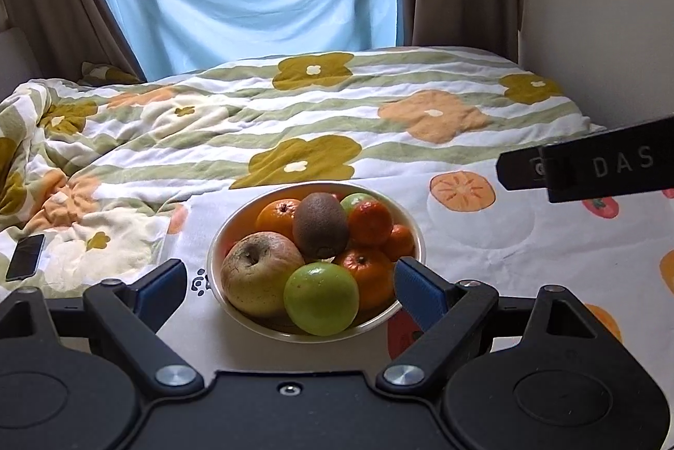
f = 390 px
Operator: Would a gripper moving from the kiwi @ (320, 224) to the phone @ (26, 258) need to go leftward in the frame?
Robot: yes
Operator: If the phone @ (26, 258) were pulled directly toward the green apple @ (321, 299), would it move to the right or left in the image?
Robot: right
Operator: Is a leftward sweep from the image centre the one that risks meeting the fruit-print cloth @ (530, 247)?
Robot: no
